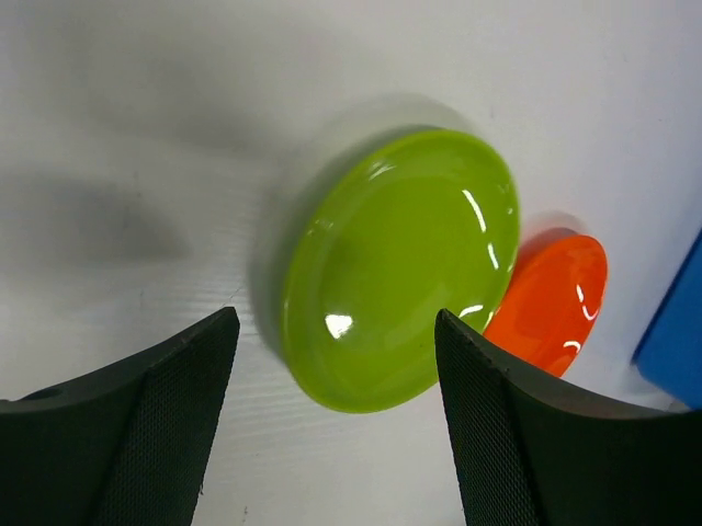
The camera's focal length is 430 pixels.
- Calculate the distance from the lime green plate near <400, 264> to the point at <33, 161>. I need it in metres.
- Approx. 0.154 m.
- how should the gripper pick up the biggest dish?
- Pinch it gently by the rim and keep it level while lifting.
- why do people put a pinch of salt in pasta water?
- It seasons the pasta as it cooks.
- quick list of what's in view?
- green plate, orange dish, blue object, black gripper fingers
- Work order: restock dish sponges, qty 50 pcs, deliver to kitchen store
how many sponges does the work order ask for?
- 50 pcs
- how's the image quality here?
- a bit soft, with bright glare spots and soft shadows
